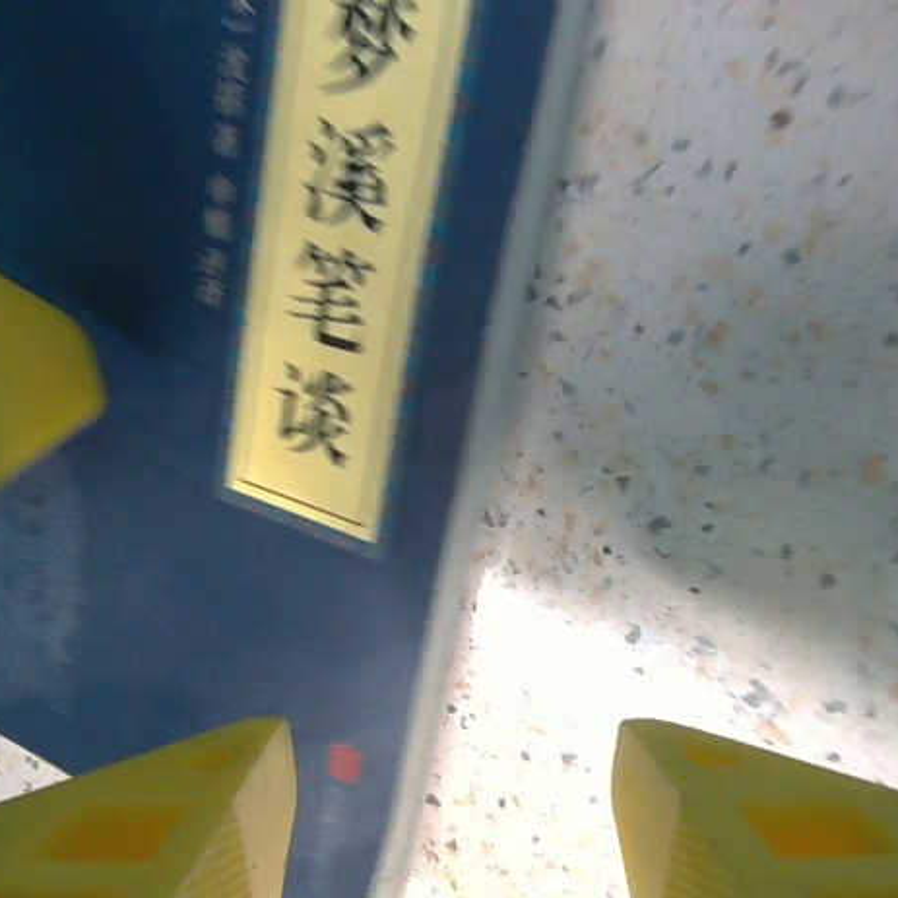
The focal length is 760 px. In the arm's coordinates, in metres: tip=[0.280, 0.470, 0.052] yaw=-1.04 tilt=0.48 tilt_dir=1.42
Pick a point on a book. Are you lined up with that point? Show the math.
Book: pixel (280, 204)
Going straight down, the gripper lands at: (534, 648)
Offset right in the picture ≈ -0.038 m
Offset up in the picture ≈ 0.072 m
Picture right, in the arm's axes = (cos(yaw), sin(yaw)) = (cos(-1.04), sin(-1.04)) = (0.506, -0.862)
Picture up, in the arm's axes = (-sin(yaw), cos(yaw)) = (0.862, 0.506)
Move = offset right * picture right + offset up * picture up = -0.038 * (0.506, -0.862) + 0.072 * (0.862, 0.506) = (0.043, 0.069) m
New position = tip + move = (0.280, 0.470) + (0.043, 0.069) = (0.323, 0.539) m
Distance to move = sqrt(0.043^2 + 0.069^2) = 0.081 m
Lined up (within 0.02 m)? 0.081 >= 0.02, so no
